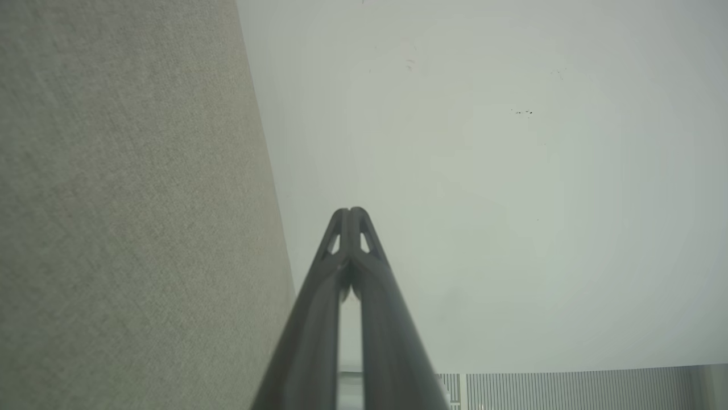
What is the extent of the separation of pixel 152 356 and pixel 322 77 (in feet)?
1.708

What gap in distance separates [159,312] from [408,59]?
0.549m

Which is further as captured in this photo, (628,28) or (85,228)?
(628,28)

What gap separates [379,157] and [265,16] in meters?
0.358

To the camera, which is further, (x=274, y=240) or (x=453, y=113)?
(x=453, y=113)

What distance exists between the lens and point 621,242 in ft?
2.654

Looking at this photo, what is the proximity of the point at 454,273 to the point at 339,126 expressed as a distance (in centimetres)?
58.9

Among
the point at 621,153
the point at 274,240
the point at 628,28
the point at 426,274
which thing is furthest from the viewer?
the point at 426,274

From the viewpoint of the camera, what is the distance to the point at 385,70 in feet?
1.816

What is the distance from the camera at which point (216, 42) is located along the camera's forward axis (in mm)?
257

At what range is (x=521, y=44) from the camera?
0.530 m

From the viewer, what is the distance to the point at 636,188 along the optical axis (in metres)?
0.709

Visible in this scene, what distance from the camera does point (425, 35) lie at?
52.0 cm

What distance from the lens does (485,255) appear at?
836 millimetres

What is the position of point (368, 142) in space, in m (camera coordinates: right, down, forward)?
(0.015, -0.123, 0.636)

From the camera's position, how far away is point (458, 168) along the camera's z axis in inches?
26.63

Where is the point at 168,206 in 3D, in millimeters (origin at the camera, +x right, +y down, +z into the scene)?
(-136, 8, 193)

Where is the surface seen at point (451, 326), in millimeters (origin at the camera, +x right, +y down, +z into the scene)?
(336, 486, 1024)

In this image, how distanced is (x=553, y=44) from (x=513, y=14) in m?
0.106

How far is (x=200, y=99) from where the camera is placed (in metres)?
0.230

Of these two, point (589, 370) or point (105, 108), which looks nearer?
point (105, 108)

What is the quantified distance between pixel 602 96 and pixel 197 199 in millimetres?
784

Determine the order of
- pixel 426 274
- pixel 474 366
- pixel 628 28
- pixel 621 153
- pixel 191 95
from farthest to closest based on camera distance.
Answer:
pixel 474 366, pixel 426 274, pixel 621 153, pixel 628 28, pixel 191 95
